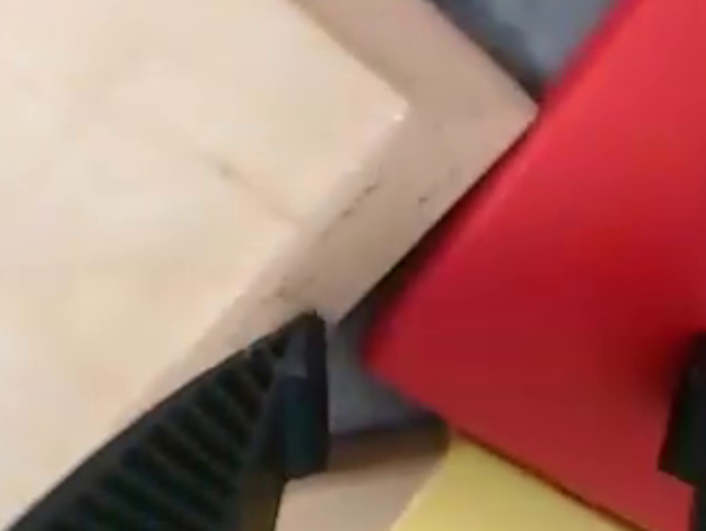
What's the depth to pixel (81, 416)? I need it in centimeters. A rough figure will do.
about 13 cm
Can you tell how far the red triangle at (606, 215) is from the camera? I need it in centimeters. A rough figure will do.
about 12 cm
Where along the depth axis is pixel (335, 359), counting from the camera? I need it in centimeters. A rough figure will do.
about 13 cm
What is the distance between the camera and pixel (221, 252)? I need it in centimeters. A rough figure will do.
about 12 cm
